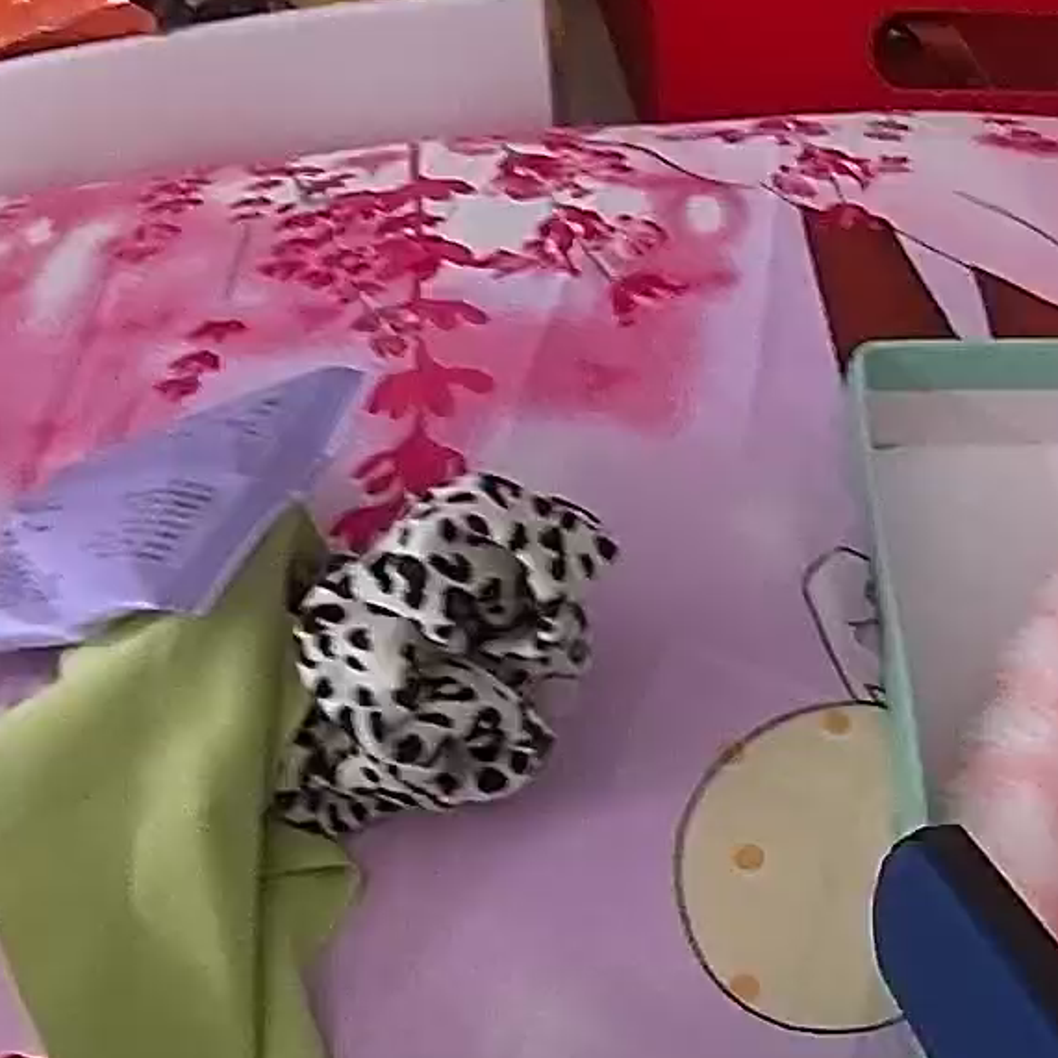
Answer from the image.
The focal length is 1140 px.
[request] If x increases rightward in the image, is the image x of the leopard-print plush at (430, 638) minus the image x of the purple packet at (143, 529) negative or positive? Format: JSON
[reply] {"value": "positive"}
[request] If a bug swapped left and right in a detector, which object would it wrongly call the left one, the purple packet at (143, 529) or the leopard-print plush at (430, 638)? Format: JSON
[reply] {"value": "the leopard-print plush"}
